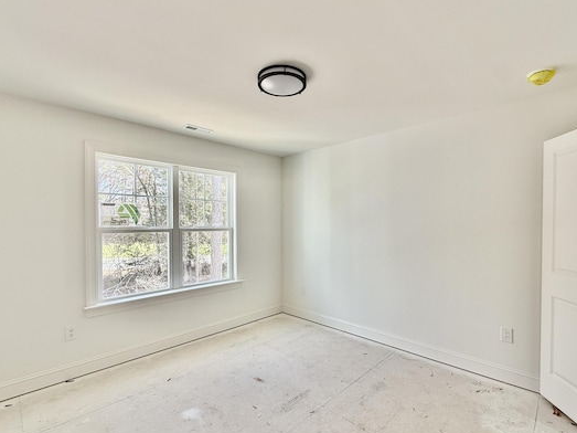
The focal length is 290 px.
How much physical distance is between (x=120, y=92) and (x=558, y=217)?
11.1ft

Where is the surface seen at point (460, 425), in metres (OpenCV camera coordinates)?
(1.16, 1.42, 1.90)

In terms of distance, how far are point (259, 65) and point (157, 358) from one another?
2904 millimetres

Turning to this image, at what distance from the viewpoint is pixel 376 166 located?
3.41m

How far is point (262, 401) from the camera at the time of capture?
7.30 ft

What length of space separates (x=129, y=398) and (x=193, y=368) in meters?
0.59

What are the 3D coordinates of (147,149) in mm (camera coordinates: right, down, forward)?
(-1488, -696, 3181)

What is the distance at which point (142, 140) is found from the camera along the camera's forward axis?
3.16 m

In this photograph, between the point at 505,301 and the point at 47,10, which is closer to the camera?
the point at 47,10

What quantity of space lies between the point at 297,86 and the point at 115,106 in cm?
168

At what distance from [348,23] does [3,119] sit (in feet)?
8.79

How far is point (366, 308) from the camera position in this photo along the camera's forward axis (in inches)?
137

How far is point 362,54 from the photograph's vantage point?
71.5 inches

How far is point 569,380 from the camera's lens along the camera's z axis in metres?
1.91

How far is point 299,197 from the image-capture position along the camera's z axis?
4.32 metres

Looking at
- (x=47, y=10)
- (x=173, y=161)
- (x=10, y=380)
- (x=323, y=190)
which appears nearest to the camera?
(x=47, y=10)

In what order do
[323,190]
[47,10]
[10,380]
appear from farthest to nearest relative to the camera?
[323,190], [10,380], [47,10]

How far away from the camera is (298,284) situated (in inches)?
170

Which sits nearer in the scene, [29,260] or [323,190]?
[29,260]

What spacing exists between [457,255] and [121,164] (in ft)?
11.4

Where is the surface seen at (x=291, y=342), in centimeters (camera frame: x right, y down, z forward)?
(4, 147, 334)

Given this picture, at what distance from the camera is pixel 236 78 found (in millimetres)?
2130

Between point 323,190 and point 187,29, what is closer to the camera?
point 187,29
